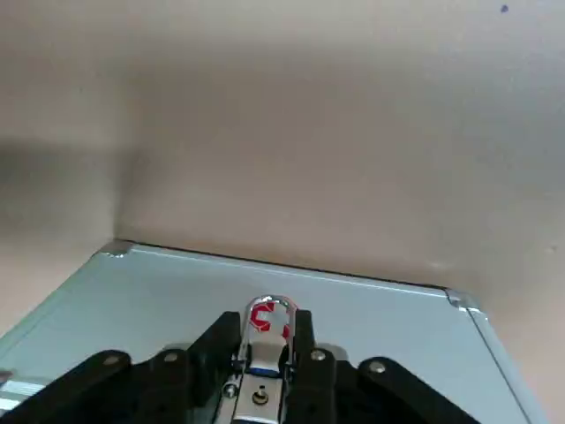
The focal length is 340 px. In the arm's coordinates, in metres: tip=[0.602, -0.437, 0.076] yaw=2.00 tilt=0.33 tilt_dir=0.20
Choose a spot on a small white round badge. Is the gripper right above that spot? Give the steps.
Small white round badge: pixel (267, 316)
Spot straight below the gripper: (265, 328)
Error right in the picture ≈ -0.002 m
Error up in the picture ≈ -0.004 m
Picture right, in the arm's axes = (cos(yaw), sin(yaw)) = (cos(2.00), sin(2.00)) = (-0.416, 0.909)
Picture up, in the arm's axes = (-sin(yaw), cos(yaw)) = (-0.909, -0.416)
Move = error right · picture right + error up · picture up = -0.002 · (-0.416, 0.909) + (-0.004) · (-0.909, -0.416) = (0.004, 0.000) m
Goal = tip + move = (0.602, -0.437) + (0.004, 0.000) = (0.606, -0.437) m
Length of the move = √(0.004² + 0.000²) = 0.004 m
Lined up (within 0.02 m)? 0.004 < 0.02, so yes
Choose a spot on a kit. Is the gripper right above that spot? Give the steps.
Kit: pixel (380, 309)
Spot straight below the gripper: (265, 328)
Error right in the picture ≈ 0.059 m
Error up in the picture ≈ -0.019 m (measured in the arm's xy plane; from this camera angle, the point appears above the landing spot)
Picture right, in the arm's axes = (cos(yaw), sin(yaw)) = (cos(2.00), sin(2.00)) = (-0.416, 0.909)
Picture up, in the arm's axes = (-sin(yaw), cos(yaw)) = (-0.909, -0.416)
Move = error right · picture right + error up · picture up = 0.059 · (-0.416, 0.909) + (-0.019) · (-0.909, -0.416) = (-0.007, 0.062) m
Goal = tip + move = (0.602, -0.437) + (-0.007, 0.062) = (0.595, -0.375) m
Length of the move = √((-0.007)² + 0.062²) = 0.062 m
Lined up (within 0.02 m)? 0.062 ≥ 0.02, so no
